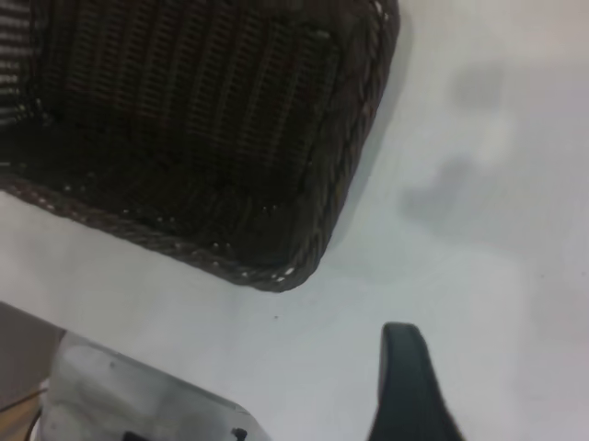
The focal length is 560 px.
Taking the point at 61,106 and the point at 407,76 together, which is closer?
the point at 407,76

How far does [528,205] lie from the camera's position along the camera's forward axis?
397 mm

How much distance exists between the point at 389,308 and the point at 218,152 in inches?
7.02

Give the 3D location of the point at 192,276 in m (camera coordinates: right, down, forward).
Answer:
(-0.081, 0.043, 0.467)

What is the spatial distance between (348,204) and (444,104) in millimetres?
99

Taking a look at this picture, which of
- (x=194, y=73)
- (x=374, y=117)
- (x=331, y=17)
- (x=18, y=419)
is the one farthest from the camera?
(x=18, y=419)

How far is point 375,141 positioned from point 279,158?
0.238 feet

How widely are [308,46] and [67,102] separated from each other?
0.663ft

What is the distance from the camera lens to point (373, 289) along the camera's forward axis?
0.43m

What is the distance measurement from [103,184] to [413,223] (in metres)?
0.22

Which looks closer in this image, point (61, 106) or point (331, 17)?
point (331, 17)

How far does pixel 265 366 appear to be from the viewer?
1.529 feet

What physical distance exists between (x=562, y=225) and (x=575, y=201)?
0.02 meters

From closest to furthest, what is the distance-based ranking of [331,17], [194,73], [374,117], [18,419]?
[374,117], [331,17], [194,73], [18,419]

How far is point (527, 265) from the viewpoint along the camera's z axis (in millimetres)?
405

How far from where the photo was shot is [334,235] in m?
0.43

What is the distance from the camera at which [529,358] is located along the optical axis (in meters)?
0.42

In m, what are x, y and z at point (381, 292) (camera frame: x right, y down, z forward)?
(0.071, 0.052, 0.433)

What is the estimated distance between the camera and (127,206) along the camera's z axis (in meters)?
0.37

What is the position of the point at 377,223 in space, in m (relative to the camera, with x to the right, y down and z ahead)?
(0.067, -0.001, 0.424)

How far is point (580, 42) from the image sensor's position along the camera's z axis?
1.219 feet

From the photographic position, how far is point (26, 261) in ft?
1.65
